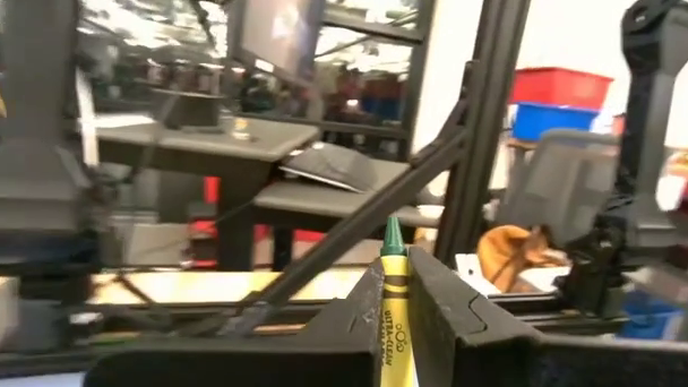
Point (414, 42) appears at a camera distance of 2867 millimeters.
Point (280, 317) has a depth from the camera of 362 millimeters.
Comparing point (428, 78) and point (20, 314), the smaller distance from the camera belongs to point (20, 314).
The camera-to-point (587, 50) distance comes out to 1927 millimeters.
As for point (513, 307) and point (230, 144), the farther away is point (230, 144).
